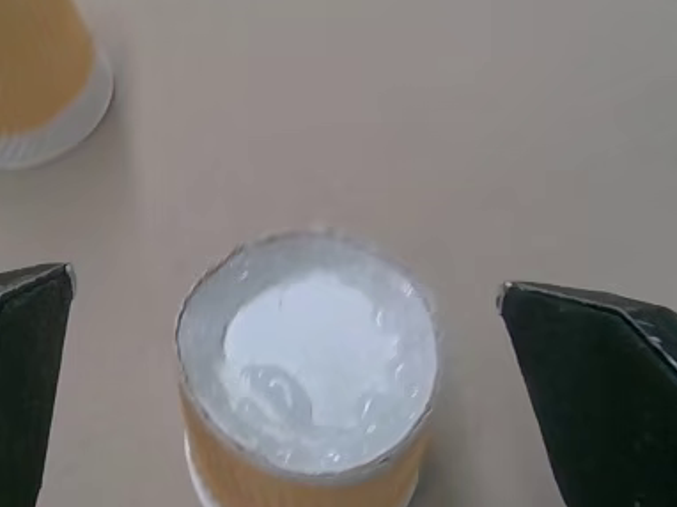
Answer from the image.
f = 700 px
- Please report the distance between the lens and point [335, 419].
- 0.132 m
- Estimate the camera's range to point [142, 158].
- 0.251 m
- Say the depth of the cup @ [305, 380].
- 0.135 m
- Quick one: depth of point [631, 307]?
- 0.082 m
